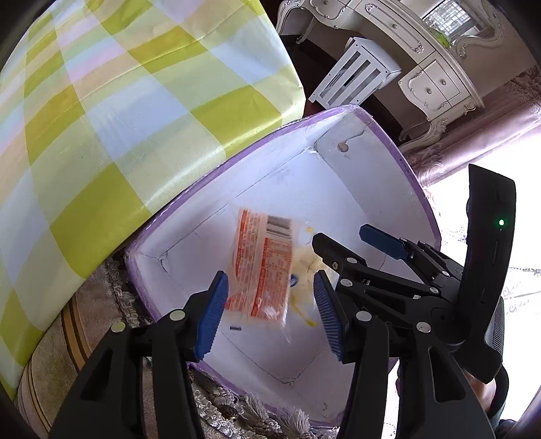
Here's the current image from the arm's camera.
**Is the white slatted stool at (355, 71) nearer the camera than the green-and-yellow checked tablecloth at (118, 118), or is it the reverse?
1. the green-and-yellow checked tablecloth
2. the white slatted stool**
1

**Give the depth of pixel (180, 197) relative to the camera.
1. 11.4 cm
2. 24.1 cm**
1

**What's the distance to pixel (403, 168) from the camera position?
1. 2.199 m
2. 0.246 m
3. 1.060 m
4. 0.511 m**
2

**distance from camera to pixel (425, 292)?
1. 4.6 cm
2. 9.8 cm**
2

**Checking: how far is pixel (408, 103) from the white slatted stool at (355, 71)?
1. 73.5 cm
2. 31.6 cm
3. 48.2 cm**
1

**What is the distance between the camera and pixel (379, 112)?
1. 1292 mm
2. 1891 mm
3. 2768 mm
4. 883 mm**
1

